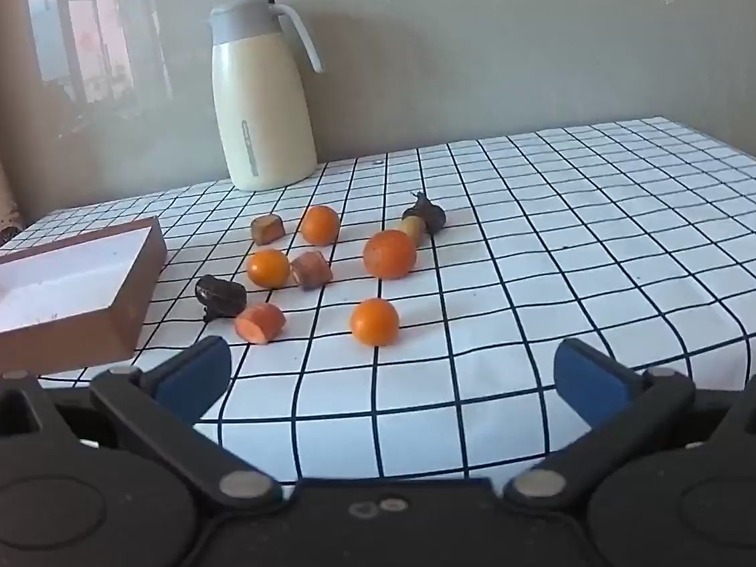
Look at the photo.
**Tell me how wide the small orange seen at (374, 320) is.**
1.2 inches

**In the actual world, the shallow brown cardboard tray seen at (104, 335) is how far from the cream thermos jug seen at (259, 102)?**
15.6 inches

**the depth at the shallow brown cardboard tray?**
12.5 inches

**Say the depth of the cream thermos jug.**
24.7 inches

